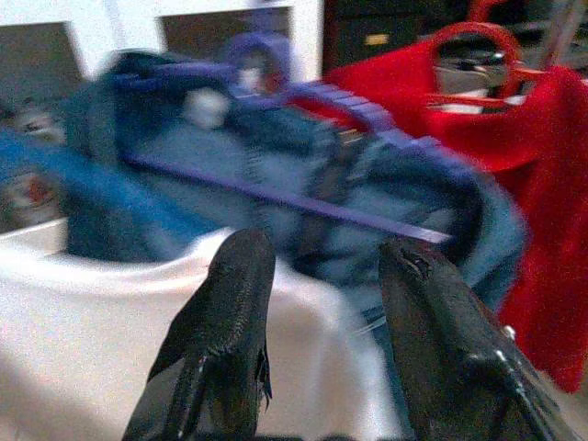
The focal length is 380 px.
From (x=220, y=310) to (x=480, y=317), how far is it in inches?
1.79

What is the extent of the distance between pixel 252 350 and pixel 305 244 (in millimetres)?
195

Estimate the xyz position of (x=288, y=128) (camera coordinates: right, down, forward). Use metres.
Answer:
(-0.006, -0.061, 0.250)

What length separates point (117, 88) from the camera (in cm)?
24.2

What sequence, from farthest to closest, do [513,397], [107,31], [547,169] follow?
[107,31] > [547,169] > [513,397]

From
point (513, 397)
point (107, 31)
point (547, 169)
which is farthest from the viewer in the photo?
point (107, 31)

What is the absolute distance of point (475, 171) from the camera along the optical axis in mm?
209

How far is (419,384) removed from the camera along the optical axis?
0.076 m

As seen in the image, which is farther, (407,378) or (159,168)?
(159,168)

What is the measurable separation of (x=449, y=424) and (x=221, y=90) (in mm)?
220

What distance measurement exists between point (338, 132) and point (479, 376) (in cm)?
20.8

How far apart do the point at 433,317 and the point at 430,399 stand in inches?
0.64

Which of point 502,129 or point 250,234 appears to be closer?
point 250,234

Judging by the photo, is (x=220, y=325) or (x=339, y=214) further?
(x=339, y=214)

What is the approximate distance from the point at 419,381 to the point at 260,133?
0.207 m

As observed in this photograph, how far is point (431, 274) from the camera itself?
0.075 metres

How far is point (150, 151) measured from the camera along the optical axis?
26.7cm

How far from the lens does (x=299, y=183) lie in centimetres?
25.6

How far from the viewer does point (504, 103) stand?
0.308 m

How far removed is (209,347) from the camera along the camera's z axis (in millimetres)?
60

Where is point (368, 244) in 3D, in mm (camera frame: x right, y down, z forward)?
(48, 17, 250)

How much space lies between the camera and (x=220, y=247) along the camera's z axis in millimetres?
89

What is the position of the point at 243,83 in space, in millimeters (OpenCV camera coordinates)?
(-33, -84, 229)
